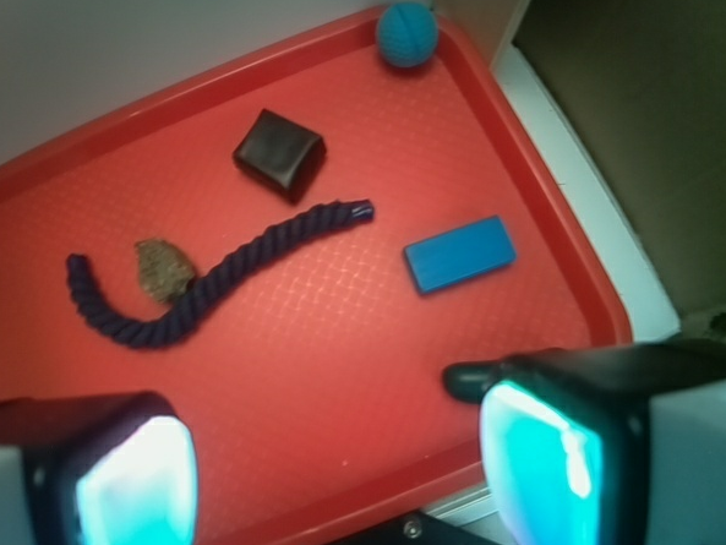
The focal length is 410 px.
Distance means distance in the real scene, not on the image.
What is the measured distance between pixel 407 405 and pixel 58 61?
302 millimetres

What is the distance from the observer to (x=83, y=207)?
0.274 metres

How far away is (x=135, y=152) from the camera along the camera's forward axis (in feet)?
0.926

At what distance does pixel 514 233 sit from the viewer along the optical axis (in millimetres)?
265

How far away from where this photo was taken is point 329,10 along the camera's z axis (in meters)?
0.276

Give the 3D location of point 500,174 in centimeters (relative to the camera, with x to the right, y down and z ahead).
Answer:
(9.2, -6.6, 27.4)

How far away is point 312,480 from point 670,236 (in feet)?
0.849

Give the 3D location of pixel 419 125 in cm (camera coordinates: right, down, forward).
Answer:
(4.0, -10.3, 28.4)

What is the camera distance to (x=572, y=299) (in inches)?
10.03

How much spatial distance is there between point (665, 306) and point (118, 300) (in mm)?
359

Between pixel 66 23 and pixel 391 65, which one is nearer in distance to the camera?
pixel 66 23

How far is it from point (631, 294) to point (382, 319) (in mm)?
160

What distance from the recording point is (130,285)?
10.28 inches

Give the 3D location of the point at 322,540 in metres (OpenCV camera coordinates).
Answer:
(-0.022, 0.149, 0.216)

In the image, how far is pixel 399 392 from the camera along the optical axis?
9.61 inches

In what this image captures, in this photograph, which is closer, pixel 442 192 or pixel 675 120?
pixel 675 120

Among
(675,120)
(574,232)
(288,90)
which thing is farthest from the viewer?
(288,90)

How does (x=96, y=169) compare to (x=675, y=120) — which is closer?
(x=675, y=120)

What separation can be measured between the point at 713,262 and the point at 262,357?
0.265 meters

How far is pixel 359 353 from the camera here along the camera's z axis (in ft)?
0.818

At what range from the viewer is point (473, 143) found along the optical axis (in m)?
0.280

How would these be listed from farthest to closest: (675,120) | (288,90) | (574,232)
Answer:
(288,90)
(574,232)
(675,120)

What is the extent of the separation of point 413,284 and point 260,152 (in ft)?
0.424
